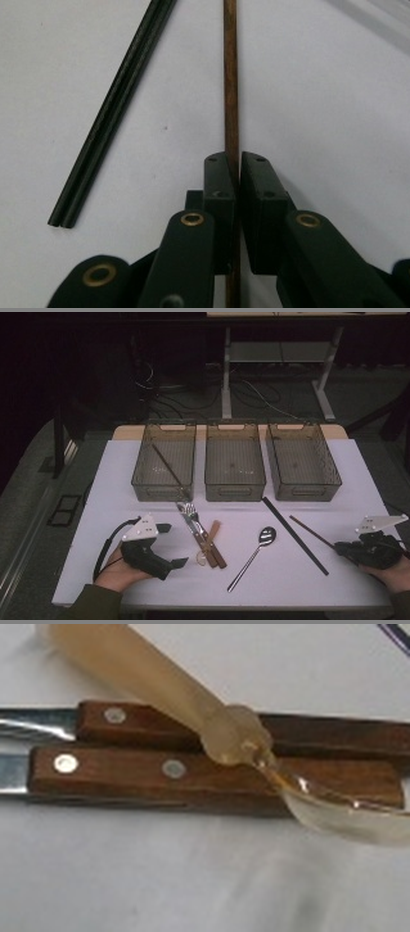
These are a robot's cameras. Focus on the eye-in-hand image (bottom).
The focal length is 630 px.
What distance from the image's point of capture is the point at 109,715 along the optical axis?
0.555 ft

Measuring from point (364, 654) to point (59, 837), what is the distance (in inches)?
5.09

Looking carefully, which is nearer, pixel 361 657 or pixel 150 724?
pixel 150 724

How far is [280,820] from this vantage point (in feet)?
0.564

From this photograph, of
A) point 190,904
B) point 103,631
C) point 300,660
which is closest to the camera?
point 190,904

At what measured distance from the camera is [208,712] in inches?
6.37

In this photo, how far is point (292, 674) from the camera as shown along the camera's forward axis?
212 millimetres

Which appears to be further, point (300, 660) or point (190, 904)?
point (300, 660)

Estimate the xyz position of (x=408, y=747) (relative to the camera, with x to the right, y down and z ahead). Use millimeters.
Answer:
(56, -9, 184)

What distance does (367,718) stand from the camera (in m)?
0.205

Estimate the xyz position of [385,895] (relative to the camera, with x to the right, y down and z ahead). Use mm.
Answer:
(44, 29, 163)

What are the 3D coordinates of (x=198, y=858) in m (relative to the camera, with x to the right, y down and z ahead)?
(-0.002, 0.020, 0.159)

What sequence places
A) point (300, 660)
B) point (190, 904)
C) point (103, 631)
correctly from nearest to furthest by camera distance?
point (190, 904), point (103, 631), point (300, 660)

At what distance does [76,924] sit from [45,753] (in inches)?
1.77

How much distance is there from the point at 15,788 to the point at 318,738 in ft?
0.272

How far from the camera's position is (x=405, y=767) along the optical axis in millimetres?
183

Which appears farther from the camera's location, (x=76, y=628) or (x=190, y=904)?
(x=76, y=628)

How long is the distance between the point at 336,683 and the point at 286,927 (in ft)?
0.307

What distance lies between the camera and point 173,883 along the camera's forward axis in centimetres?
15.3

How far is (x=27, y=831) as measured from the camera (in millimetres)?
154

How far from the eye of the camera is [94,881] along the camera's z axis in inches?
5.87

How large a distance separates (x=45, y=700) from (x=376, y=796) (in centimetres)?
9.6

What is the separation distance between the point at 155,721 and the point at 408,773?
72mm
